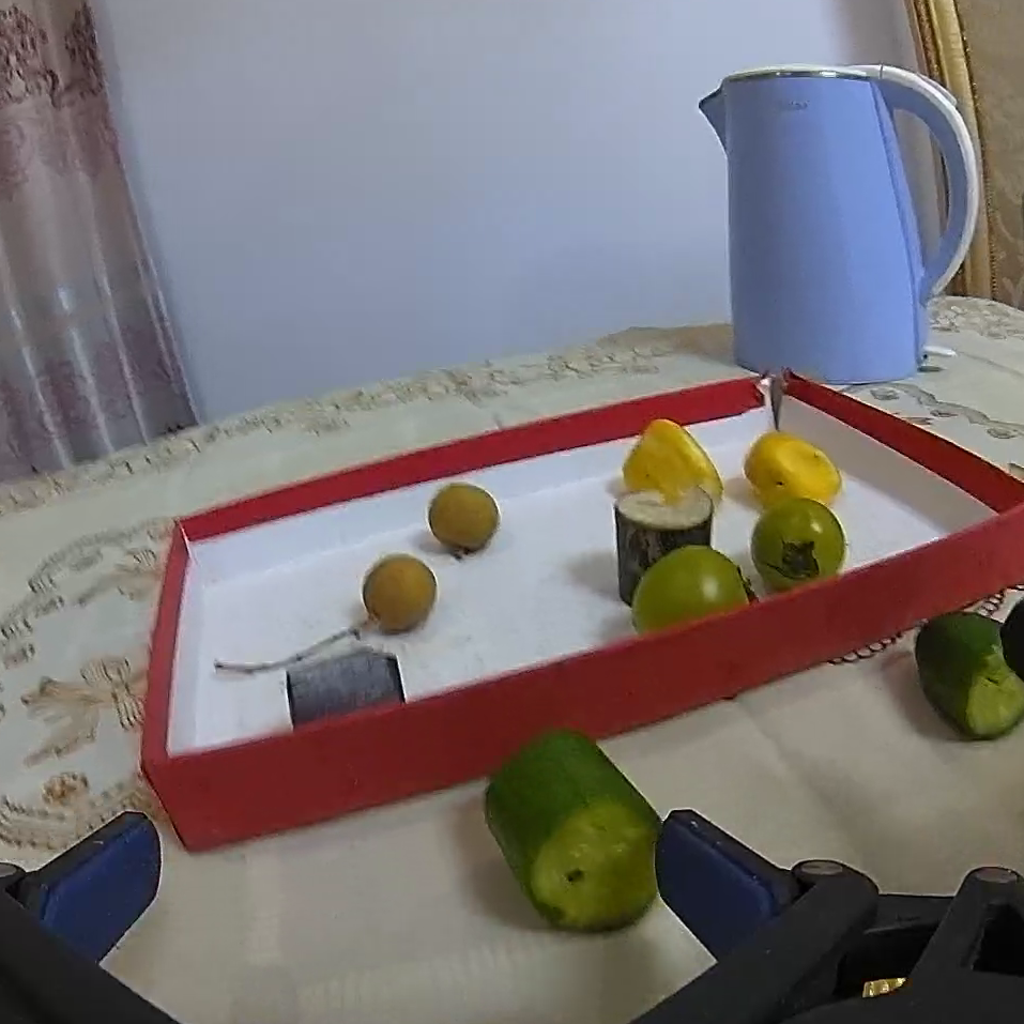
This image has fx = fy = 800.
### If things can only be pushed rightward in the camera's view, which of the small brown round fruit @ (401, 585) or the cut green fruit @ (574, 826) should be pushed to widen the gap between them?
The cut green fruit.

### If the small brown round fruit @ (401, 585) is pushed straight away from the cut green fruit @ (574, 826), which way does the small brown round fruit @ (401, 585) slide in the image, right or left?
Left.

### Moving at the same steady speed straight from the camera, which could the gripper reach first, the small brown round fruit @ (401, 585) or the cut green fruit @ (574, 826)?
The cut green fruit.

